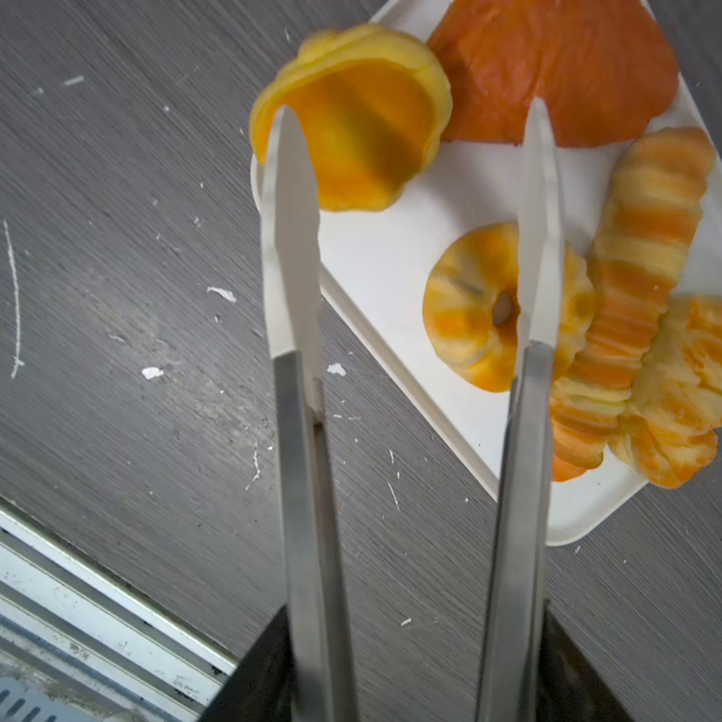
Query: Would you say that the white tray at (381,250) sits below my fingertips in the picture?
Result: no
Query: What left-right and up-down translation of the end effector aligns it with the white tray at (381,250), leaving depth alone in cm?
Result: 1.7 cm to the left; 4.2 cm up
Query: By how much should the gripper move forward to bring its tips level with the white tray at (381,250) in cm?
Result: 18.8 cm
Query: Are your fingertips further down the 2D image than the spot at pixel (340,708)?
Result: no
